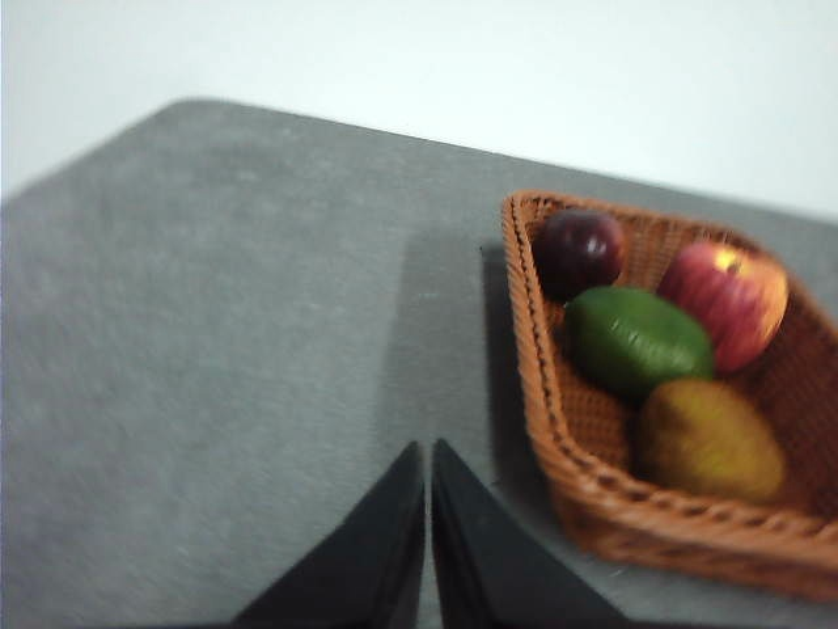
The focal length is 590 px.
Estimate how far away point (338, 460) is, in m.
0.269
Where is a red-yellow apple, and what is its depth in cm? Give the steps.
Position in the image: (735, 288)
Edges: (692, 245), (768, 342)
Size in the image = √((768 − 692)² + (342 − 245)²) = 123 px
Real size ≈ 7.1 cm
Depth = focal length × real size ÷ size in the image = 590 × 7.1 ÷ 123 = 34.1 cm
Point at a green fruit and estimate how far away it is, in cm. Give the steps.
Position in the image: (633, 341)
Edges: (572, 359), (693, 319)
Size in the image = √((693 − 572)² + (359 − 319)²) = 127 px
Real size ≈ 6.6 cm
Depth = focal length × real size ÷ size in the image = 590 × 6.6 ÷ 127 = 30.7 cm
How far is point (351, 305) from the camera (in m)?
0.376
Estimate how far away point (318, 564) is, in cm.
7.8
